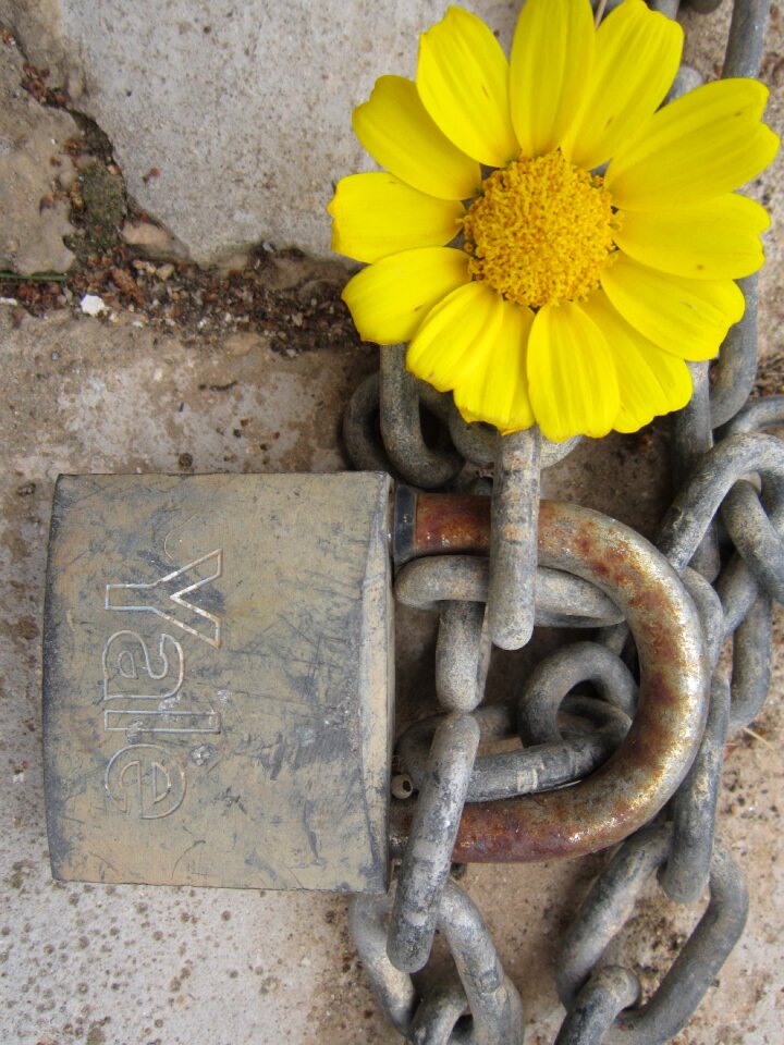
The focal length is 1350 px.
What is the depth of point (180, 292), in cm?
19.4
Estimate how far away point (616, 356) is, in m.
0.16
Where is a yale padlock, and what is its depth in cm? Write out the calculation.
Pixel: (220, 681)
Opposite edges: (213, 476), (223, 884)
Apparent size = √((223 − 213)² + (884 − 476)²) = 408 px
Actual size ≈ 5.1 cm
Depth = focal length × actual size ÷ apparent size = 1350 × 5.1 ÷ 408 = 16.9 cm
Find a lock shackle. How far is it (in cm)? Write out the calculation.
Pixel: (658, 690)
Opposite edges: (566, 504), (602, 847)
Apparent size = √((602 − 566)² + (847 − 504)²) = 345 px
Actual size ≈ 4.3 cm
Depth = focal length × actual size ÷ apparent size = 1350 × 4.3 ÷ 345 = 16.8 cm
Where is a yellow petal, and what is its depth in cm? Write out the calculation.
Pixel: (467, 87)
Opposite edges: (448, 10), (493, 166)
Apparent size = √((493 − 448)² + (166 − 10)²) = 162 px
Actual size ≈ 1.8 cm
Depth = focal length × actual size ÷ apparent size = 1350 × 1.8 ÷ 162 = 15.0 cm
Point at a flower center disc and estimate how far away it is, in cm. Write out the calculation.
Pixel: (541, 231)
Opposite edges: (476, 279), (602, 185)
Apparent size = √((602 − 476)² + (279 − 185)²) = 157 px
Actual size ≈ 1.8 cm
Depth = focal length × actual size ÷ apparent size = 1350 × 1.8 ÷ 157 = 15.5 cm
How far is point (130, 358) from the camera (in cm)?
19.3
